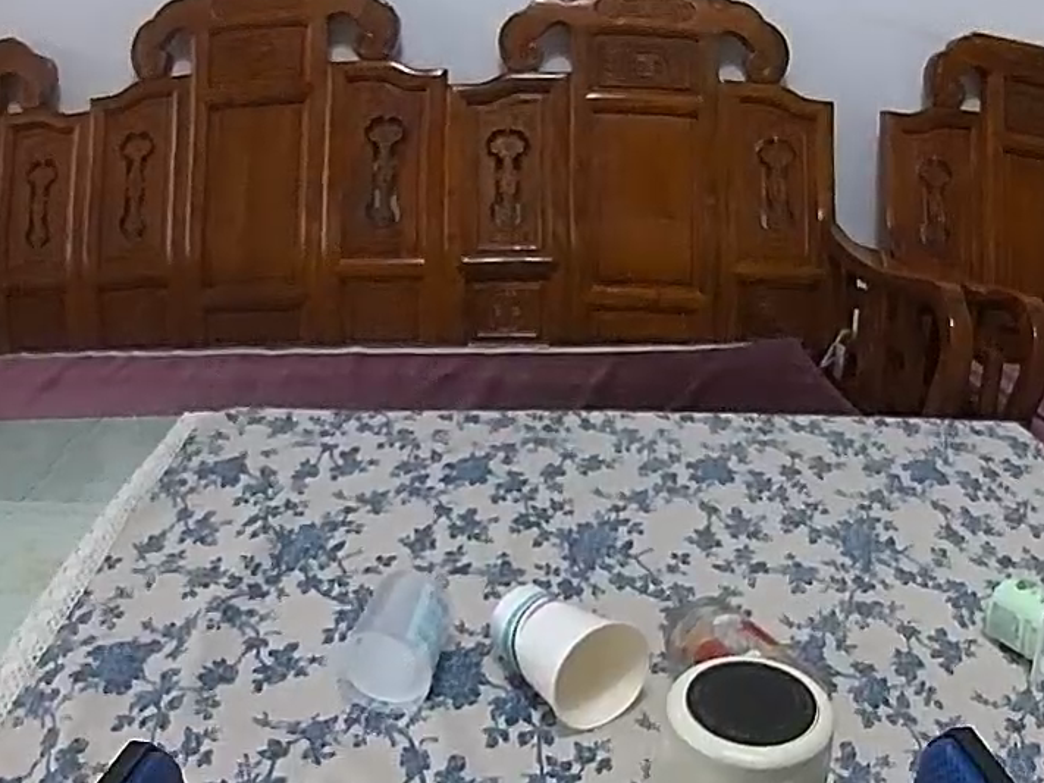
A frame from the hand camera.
Input: Which way does the green-and-white cup at (1040, 626) slide in the picture if it's pulled toward the white paper cup at (574, 654), left or right?
Output: left
Input: Would 'it's to the left of the green-and-white cup at (1040, 626)' be a correct hint for locating the white paper cup at (574, 654) in this photo?
Output: yes
